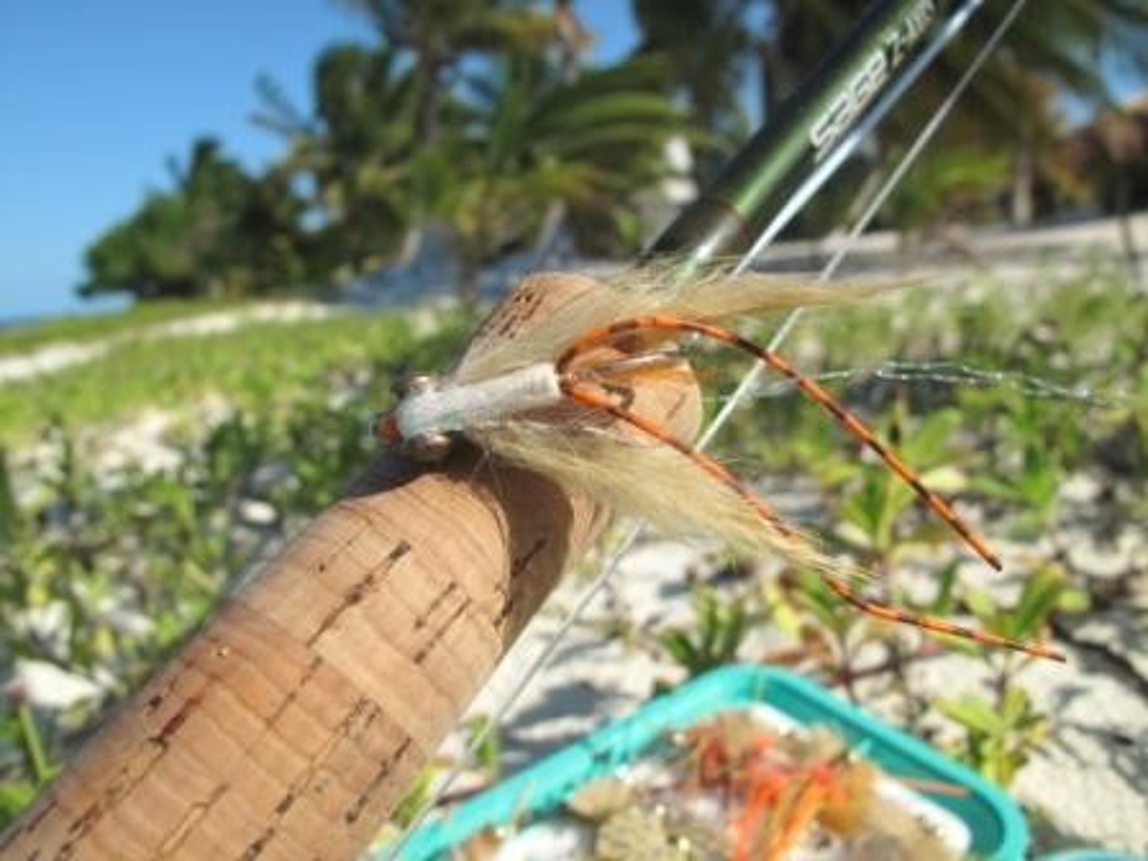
The fishing fly located at (626, 447) measures 0.026 m across.
End to end, the fishing fly located at (626, 447) spans about 0.068 m.
